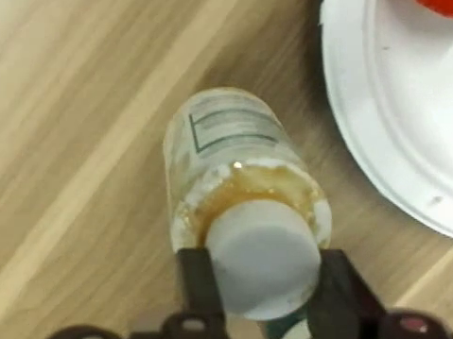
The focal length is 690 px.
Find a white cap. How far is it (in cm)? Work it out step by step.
Position in the image: (263, 246)
Edges: (248, 201), (282, 316)
Span in pixels = √((282 - 248)² + (316 - 201)²) = 120 px
Actual span ≈ 2.9 cm
Distance from the camera = focal length · actual span / span in pixels = 690 · 2.9 / 120 = 16.7 cm
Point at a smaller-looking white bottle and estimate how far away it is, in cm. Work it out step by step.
Position in the image: (251, 211)
Edges: (173, 247), (304, 165)
Span in pixels = √((304 - 173)² + (247 - 165)²) = 155 px
Actual span ≈ 4.0 cm
Distance from the camera = focal length · actual span / span in pixels = 690 · 4.0 / 155 = 17.8 cm
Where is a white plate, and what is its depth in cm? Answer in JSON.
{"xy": [448, 86], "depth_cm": 28.6}
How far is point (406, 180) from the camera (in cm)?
28.2
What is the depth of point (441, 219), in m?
0.291
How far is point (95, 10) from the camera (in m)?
0.266
